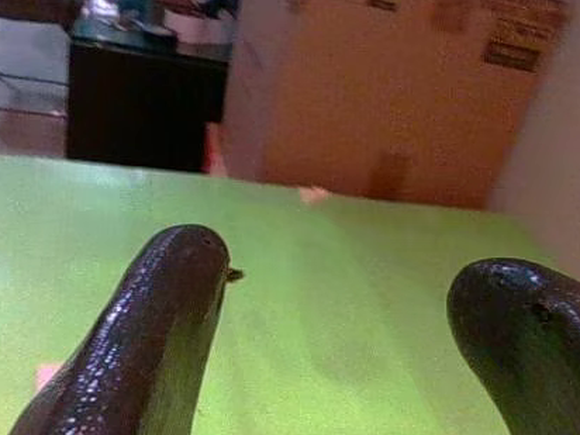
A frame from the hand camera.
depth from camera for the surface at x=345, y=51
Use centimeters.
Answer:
Roughly 62.7 cm
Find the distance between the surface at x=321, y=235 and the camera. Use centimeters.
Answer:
Roughly 56.9 cm
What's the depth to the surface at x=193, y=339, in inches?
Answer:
Roughly 3.4 in
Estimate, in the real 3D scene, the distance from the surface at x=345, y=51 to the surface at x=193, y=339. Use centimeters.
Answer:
Roughly 58.2 cm
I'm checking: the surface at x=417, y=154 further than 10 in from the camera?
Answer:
Yes
